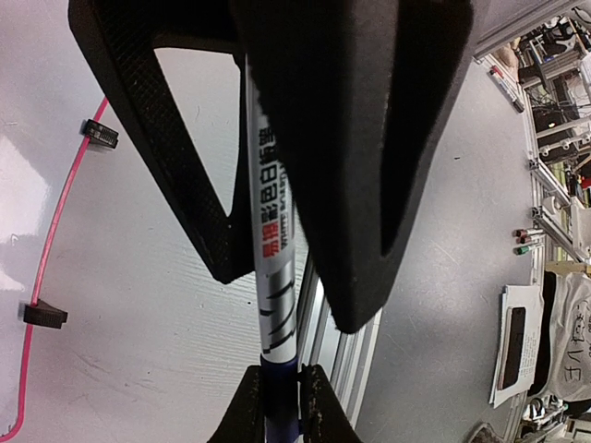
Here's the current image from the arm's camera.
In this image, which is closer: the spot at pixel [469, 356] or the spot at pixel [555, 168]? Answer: the spot at pixel [469, 356]
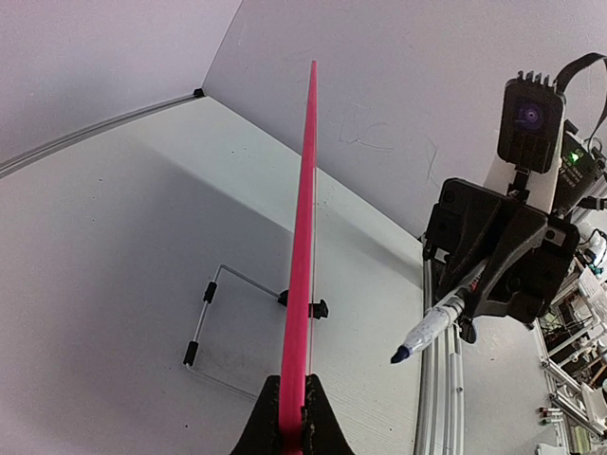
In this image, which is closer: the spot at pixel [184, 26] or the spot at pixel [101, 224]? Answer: the spot at pixel [101, 224]
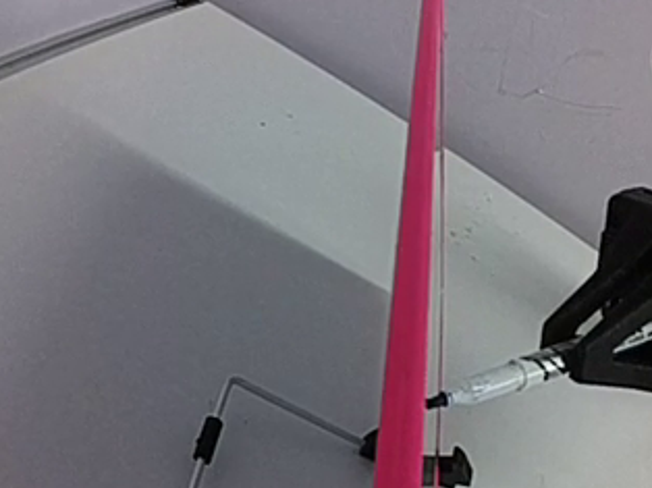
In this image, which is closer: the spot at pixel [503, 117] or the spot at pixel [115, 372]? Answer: the spot at pixel [115, 372]
